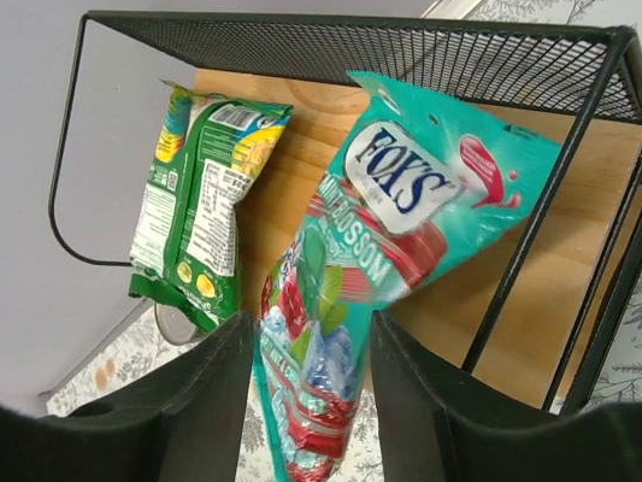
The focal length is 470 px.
nearest to cam (the surface at 557,271|the surface at 594,50): surface at 594,50
distant one of the surface at 183,139, the surface at 135,377: surface at 135,377
the surface at 359,299 camera distance (cm): 16.4
